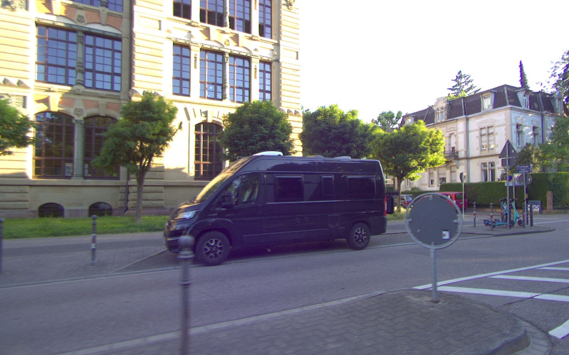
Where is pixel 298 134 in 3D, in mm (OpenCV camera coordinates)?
(805, -2455, 18029)

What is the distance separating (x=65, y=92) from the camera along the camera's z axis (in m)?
17.1

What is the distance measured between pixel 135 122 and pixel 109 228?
400 centimetres

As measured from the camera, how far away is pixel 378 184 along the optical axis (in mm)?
8774

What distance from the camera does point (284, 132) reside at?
48.7ft

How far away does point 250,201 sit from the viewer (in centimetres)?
716

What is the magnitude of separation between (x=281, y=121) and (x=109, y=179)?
410 inches

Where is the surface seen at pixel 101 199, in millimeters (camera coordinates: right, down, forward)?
(-10190, 1158, 17361)

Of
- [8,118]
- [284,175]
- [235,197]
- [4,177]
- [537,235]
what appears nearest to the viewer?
[235,197]

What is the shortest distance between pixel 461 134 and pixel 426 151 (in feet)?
75.9

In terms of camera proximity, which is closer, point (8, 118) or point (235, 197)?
point (235, 197)

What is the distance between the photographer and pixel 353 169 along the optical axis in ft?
27.8

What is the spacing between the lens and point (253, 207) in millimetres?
7098

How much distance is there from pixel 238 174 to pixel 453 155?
3707 cm

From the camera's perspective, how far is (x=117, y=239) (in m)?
9.55

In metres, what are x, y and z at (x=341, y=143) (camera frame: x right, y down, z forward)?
(2.97, -1.70, 15.79)

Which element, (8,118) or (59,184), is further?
(59,184)

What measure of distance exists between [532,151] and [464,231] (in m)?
23.7

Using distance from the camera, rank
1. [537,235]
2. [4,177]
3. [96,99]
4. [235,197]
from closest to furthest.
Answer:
1. [235,197]
2. [537,235]
3. [4,177]
4. [96,99]

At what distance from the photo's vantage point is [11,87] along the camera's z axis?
52.4 ft

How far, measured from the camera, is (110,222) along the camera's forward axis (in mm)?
12497

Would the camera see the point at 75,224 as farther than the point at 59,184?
No

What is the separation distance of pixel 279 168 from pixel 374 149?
41.6ft
